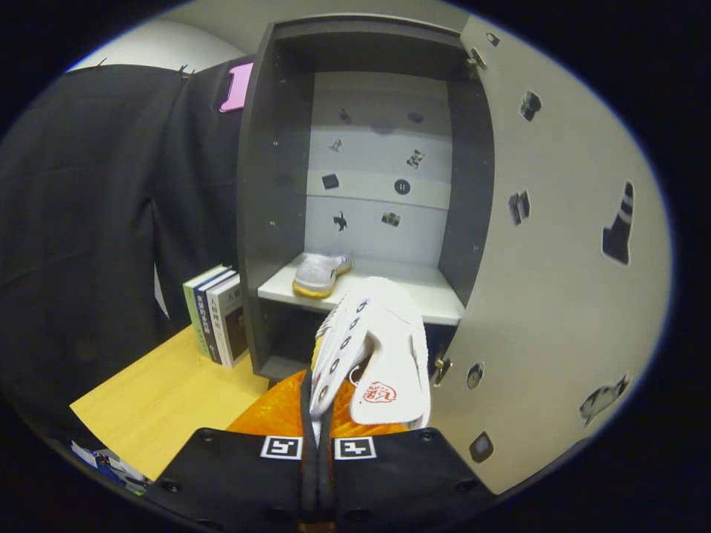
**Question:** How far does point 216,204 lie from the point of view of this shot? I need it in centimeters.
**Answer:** 67.9 centimeters

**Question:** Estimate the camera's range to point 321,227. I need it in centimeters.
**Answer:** 60.5 centimeters

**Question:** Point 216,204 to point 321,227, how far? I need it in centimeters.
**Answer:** 38.9 centimeters

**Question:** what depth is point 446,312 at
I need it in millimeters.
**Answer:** 340 millimeters

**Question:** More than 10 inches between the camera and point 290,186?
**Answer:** Yes

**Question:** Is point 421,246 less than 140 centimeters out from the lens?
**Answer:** Yes

